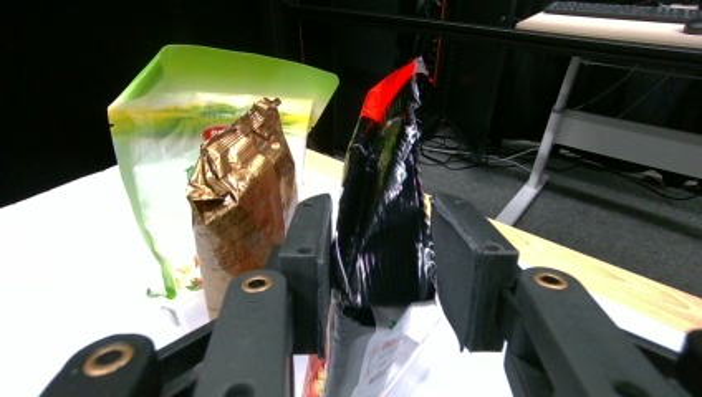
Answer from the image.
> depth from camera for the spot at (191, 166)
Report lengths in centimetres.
~27 cm
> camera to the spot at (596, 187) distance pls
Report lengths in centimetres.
~167 cm
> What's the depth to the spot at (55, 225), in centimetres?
~40 cm
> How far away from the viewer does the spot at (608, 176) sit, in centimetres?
~175 cm
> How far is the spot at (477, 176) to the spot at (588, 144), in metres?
~0.47 m
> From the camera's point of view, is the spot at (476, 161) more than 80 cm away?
yes
